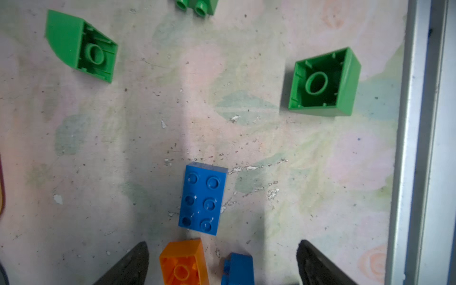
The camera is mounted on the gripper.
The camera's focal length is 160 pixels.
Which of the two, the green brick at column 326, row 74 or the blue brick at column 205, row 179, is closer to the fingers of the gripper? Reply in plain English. The hand is nearer to either the green brick at column 326, row 74 or the blue brick at column 205, row 179, and that one is the blue brick.
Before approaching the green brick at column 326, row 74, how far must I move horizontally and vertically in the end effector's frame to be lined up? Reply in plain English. Aligning the claw with the green brick at column 326, row 74 in the gripper's frame takes 7.0 cm to the right and 8.4 cm up.
